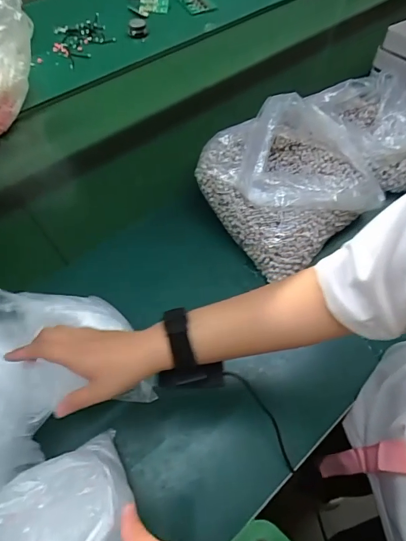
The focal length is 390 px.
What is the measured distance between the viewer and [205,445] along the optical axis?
0.518 metres

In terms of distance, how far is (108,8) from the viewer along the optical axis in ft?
3.295

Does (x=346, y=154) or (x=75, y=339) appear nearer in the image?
(x=75, y=339)

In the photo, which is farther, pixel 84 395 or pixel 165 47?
pixel 165 47

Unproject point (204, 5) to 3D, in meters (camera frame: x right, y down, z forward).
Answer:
(0.005, -0.735, 1.064)

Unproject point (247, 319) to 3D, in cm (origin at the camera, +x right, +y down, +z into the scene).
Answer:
(4.5, 4.8, 39.0)

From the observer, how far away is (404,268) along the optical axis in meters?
0.294

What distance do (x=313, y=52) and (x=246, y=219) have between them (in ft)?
2.030

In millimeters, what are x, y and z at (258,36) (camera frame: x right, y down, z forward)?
(163, -678, 1111)

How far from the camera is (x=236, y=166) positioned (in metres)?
0.606

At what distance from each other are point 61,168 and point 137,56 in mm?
424

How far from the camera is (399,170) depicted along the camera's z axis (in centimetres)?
71.0

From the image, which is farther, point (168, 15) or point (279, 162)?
point (168, 15)

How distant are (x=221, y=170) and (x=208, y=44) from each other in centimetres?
60.6

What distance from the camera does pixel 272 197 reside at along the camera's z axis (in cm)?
59.4

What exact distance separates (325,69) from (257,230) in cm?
65.8

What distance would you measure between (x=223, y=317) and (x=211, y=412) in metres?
0.211

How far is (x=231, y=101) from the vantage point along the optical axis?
0.892m

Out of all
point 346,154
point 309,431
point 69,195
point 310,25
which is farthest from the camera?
point 310,25

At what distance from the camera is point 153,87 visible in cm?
99.2

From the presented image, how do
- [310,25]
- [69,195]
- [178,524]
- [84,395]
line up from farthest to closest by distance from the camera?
[310,25], [69,195], [178,524], [84,395]

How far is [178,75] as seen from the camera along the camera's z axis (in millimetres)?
1016

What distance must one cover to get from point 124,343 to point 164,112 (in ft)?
1.935
